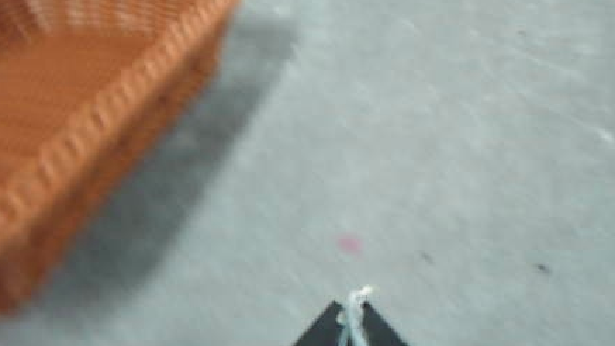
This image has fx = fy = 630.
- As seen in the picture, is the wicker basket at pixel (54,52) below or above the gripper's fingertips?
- In the picture, the wicker basket at pixel (54,52) is above the gripper's fingertips.
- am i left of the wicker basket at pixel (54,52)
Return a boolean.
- False
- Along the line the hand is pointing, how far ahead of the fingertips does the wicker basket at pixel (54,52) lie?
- Around 30.9 cm to go.
